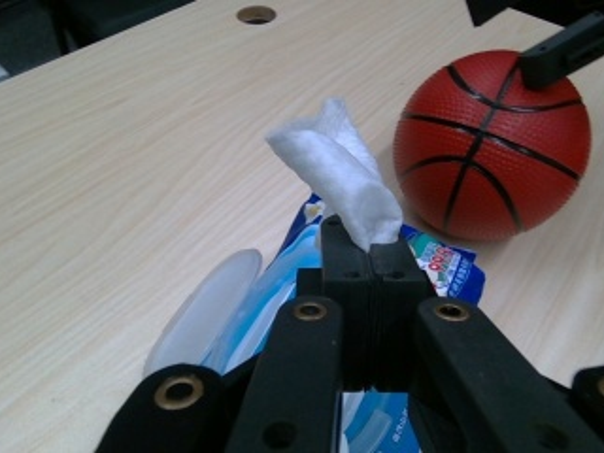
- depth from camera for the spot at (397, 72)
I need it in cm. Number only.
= 43.7
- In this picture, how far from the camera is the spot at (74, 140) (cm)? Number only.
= 37.3
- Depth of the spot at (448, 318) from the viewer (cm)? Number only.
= 7.0
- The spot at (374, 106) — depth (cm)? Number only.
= 40.1
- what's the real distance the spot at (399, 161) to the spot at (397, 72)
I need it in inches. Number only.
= 8.1
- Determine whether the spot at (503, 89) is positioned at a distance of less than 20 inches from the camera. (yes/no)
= Yes
